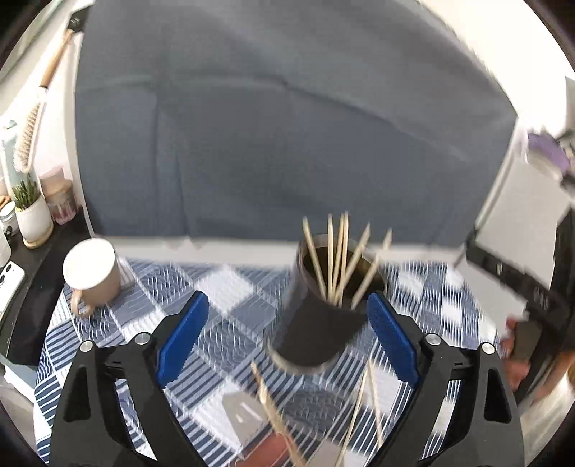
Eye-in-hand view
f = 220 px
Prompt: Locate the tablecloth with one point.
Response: (230,287)

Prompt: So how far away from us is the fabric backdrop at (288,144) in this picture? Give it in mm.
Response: Maybe 345mm.

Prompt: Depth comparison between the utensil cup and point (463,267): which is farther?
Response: Point (463,267) is the more distant one.

